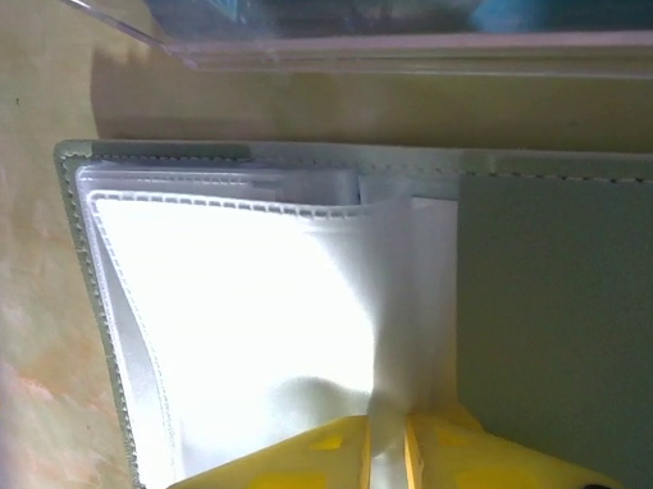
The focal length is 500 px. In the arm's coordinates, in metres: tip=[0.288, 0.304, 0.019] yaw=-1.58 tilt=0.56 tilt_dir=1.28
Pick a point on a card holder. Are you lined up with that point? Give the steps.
Card holder: at (608, 319)
Where the gripper would land: (390, 437)
Gap right in the picture ≈ 0.034 m
Gap up in the picture ≈ 0.029 m
Picture right, in the arm's axes = (cos(yaw), sin(yaw)) = (cos(-1.58), sin(-1.58)) = (-0.009, -1.000)
Picture up, in the arm's axes = (-sin(yaw), cos(yaw)) = (1.000, -0.009)
Move = gap right × picture right + gap up × picture up = 0.034 × (-0.009, -1.000) + 0.029 × (1.000, -0.009) = (0.029, -0.034) m
Target = tip + move = (0.288, 0.304) + (0.029, -0.034) = (0.317, 0.270) m
Length of the move = √(0.029² + (-0.034)²) = 0.045 m
Lined up (within 0.02 m)? 0.045 ≥ 0.02, so no
